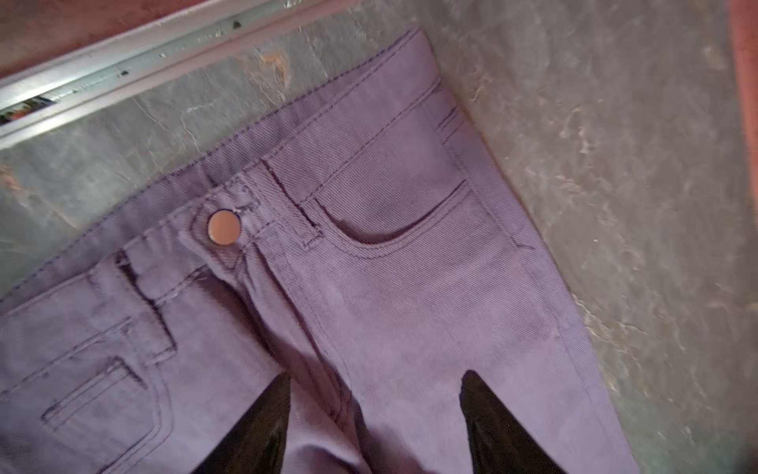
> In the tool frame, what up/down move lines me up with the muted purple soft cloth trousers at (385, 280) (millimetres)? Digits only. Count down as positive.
22
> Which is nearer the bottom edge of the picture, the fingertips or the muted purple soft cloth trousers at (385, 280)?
The fingertips.
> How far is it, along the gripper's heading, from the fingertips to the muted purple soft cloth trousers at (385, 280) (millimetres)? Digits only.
89
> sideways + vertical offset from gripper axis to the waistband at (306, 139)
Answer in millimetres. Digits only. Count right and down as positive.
[-41, -65]
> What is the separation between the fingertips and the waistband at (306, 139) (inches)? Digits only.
5.0
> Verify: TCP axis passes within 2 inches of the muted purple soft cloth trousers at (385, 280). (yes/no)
Yes.
